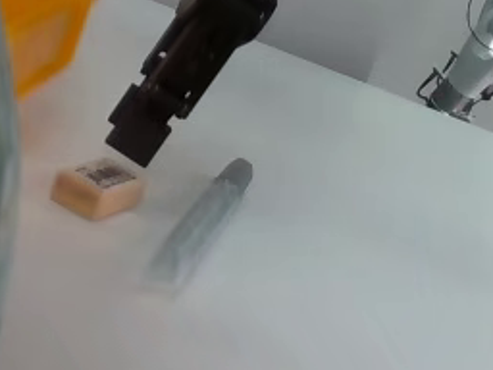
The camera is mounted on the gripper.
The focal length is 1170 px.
The breadth of the eraser at (95, 185) is about 3.4 centimeters.
Measured from the camera, the eraser at (95, 185) is 44.4 centimeters away.
